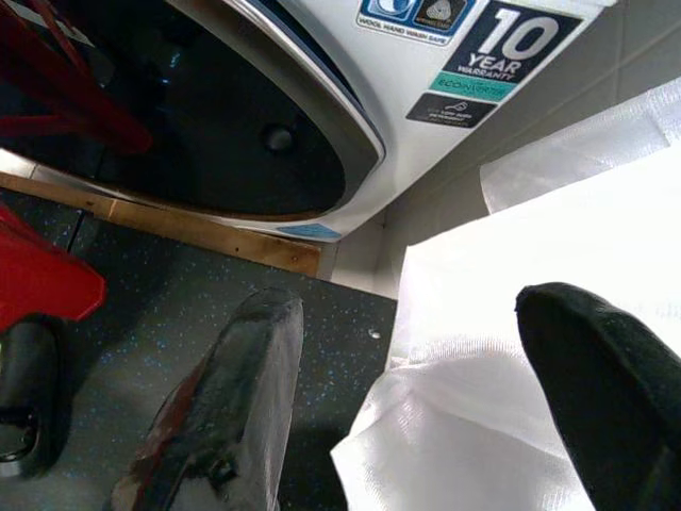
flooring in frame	yes
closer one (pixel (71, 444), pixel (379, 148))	pixel (379, 148)
